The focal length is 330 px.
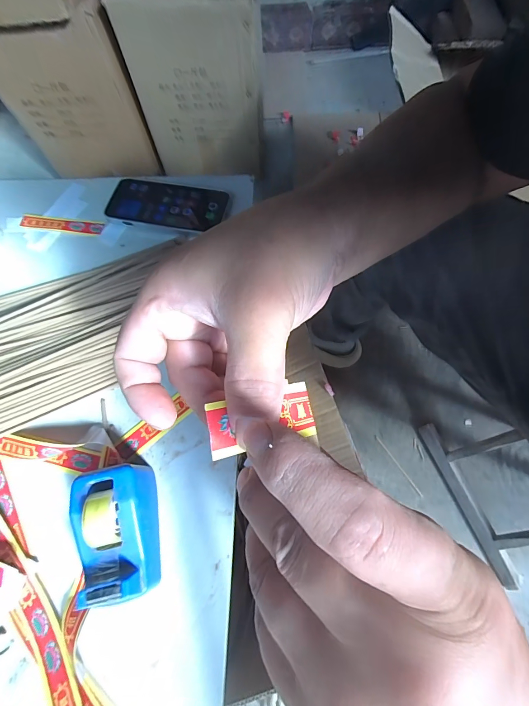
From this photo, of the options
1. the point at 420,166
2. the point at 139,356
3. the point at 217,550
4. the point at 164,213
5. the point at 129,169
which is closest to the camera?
the point at 139,356

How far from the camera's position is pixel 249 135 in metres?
0.94

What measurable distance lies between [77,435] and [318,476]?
0.32 metres

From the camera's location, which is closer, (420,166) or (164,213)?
(420,166)

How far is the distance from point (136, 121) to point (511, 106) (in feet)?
3.14

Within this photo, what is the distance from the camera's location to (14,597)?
277 mm

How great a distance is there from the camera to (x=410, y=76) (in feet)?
1.67

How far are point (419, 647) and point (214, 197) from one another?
464 mm

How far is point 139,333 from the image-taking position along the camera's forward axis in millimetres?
163

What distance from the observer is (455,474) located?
0.68 meters

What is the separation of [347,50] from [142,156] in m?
0.90

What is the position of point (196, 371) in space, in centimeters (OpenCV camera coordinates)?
(-3.5, 0.9, 17.0)

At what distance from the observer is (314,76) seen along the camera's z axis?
47.88 inches

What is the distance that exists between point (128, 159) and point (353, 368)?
908 millimetres

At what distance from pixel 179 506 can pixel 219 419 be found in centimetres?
19.7

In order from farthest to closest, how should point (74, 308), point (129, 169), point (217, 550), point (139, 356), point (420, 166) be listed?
point (129, 169) > point (74, 308) > point (217, 550) > point (420, 166) > point (139, 356)

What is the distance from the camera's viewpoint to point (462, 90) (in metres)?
0.24

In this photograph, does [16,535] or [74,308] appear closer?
[16,535]

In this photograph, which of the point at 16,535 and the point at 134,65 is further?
the point at 134,65

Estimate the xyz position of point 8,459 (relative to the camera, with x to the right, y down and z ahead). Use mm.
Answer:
(-254, 106, 327)

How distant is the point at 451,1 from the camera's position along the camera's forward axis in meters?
1.10

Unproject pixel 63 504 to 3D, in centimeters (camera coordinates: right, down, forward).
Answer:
(-18.9, 14.2, 30.9)

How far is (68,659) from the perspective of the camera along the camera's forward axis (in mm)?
256
